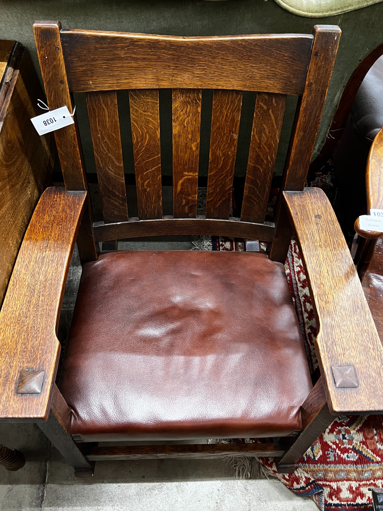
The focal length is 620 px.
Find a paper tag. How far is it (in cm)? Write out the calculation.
Location: (52, 120)
Opposite edges: (34, 126), (70, 115)
Size in the image = sqrt((70 - 34)**2 + (126 - 115)**2) = 38 px
Real size ~ 7.8 cm
Depth = focal length * real size / size in the image = 620 * 7.8 / 38 = 127.3 cm
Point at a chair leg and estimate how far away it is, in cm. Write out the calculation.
Location: (310, 427)
Opposite edges: (286, 473), (321, 377)
Size in the image = sqrt((321 - 286)**2 + (473 - 377)**2) = 102 px
Real size ~ 21.2 cm
Depth = focal length * real size / size in the image = 620 * 21.2 / 102 = 128.9 cm
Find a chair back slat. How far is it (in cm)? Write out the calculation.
Location: (108, 154)
Opposite edges: (100, 92), (116, 221)
Size in the image = sqrt((116 - 100)**2 + (221 - 92)**2) = 130 px
Real size ~ 28.7 cm
Depth = focal length * real size / size in the image = 620 * 28.7 / 130 = 136.9 cm
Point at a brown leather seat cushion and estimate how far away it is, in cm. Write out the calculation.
Location: (185, 349)
Opposite edges: (68, 349), (303, 347)
Size in the image = sqrt((303 - 68)**2 + (349 - 347)**2) = 235 px
Real size ~ 52.2 cm
Depth = focal length * real size / size in the image = 620 * 52.2 / 235 = 137.7 cm
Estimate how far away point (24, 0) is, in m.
1.425
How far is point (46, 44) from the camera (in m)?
1.186
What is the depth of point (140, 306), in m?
1.435
